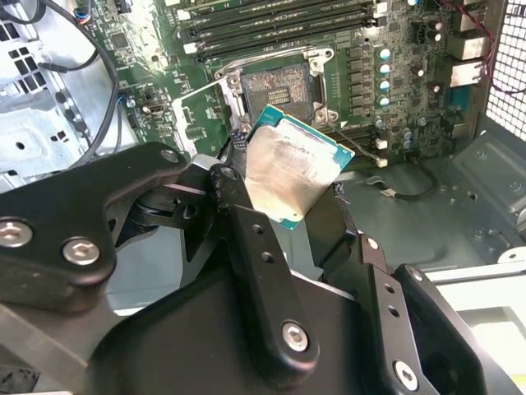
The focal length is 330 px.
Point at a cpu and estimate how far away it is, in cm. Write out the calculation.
Position in the image: (289, 169)
Edge pixels: (246, 146), (323, 191)
Apparent size = √((323 - 246)² + (191 - 146)²) = 89 px
True size ≈ 4.0 cm
Depth = focal length · true size / apparent size = 330 · 4.0 / 89 = 14.8 cm
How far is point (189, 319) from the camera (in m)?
0.064
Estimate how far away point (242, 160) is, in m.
0.130
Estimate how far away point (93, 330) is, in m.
0.060
